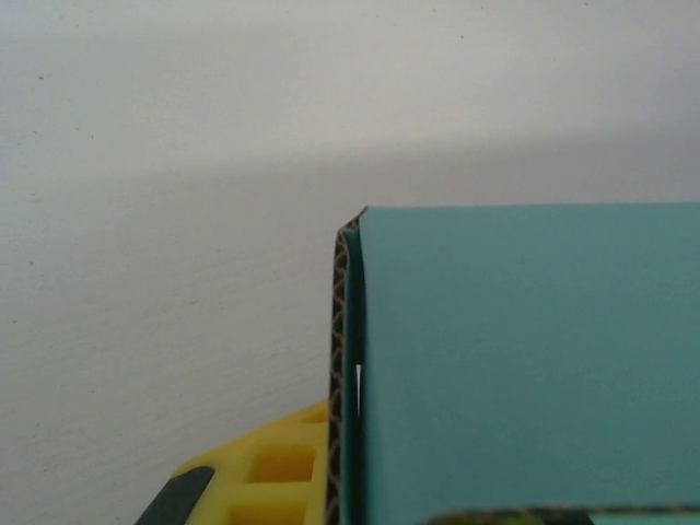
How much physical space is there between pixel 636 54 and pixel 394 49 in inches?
6.31

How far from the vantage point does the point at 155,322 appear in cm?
12.6

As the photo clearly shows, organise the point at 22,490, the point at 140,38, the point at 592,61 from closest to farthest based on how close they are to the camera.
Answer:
the point at 22,490
the point at 140,38
the point at 592,61

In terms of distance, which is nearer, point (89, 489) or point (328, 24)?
point (89, 489)

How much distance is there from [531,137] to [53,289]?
199 millimetres

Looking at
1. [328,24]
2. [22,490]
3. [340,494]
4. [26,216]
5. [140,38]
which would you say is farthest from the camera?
[328,24]

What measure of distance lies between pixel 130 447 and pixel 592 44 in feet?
0.959

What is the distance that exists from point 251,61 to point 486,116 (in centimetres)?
10.6

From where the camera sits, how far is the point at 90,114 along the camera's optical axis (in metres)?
0.144

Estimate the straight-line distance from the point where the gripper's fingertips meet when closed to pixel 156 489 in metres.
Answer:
0.060

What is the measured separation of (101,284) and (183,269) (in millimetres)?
23

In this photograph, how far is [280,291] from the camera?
0.460ft

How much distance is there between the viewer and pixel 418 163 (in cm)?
17.5

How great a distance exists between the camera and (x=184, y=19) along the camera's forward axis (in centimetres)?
16.9

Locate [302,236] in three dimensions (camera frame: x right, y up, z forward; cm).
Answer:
(-1.5, 0.9, 14.9)

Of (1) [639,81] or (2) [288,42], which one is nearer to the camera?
(2) [288,42]

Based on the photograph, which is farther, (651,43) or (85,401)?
(651,43)

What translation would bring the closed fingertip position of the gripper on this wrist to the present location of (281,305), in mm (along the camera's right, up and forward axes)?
(-23, 21, 46)

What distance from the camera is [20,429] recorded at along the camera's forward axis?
10.8 cm

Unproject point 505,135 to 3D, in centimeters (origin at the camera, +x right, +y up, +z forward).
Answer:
(7.3, 5.8, 19.5)

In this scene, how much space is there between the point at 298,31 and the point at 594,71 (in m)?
0.164

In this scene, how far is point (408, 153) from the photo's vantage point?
17.6 cm

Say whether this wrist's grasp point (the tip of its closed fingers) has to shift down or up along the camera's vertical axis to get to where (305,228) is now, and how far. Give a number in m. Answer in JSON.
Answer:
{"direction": "up", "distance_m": 0.047}

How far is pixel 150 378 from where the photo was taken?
0.121 m

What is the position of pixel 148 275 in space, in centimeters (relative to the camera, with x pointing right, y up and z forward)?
(-6.1, -0.4, 13.1)

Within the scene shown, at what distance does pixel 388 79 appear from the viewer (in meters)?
0.188

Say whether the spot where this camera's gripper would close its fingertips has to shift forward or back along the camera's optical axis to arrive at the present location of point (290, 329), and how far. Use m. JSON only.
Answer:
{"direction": "forward", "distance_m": 0.043}
